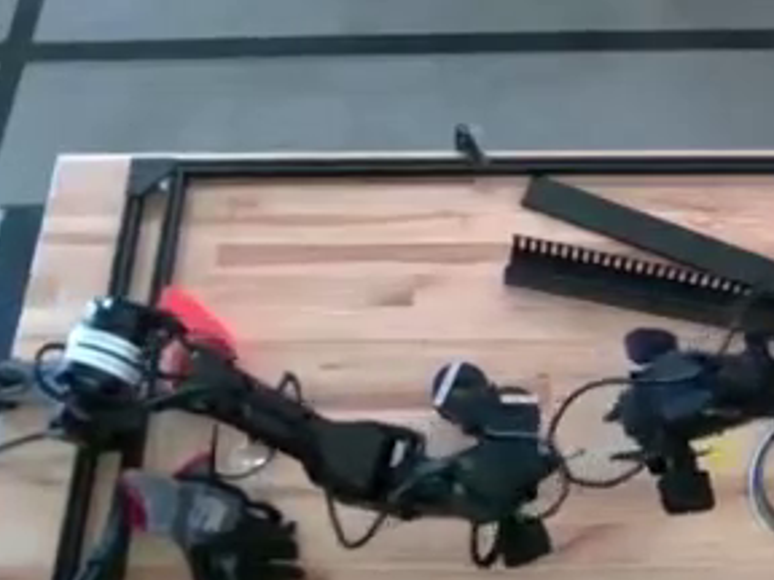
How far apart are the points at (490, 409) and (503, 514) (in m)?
0.108
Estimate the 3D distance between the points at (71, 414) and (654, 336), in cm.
60.4
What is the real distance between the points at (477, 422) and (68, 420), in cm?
42.4
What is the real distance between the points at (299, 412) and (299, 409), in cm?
0.2
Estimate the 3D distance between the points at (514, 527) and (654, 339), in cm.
23.7
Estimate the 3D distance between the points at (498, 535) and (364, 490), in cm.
17.7
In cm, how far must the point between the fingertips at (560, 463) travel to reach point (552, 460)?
1.8
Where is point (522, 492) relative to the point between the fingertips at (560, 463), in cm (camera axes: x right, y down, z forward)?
-4.6, 1.6, -7.1
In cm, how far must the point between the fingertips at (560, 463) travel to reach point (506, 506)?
9.9
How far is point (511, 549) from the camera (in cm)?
86.6
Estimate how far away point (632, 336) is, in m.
0.879
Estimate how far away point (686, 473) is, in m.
0.822
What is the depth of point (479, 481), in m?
0.772
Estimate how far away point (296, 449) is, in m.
0.747
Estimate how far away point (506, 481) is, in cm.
83.7
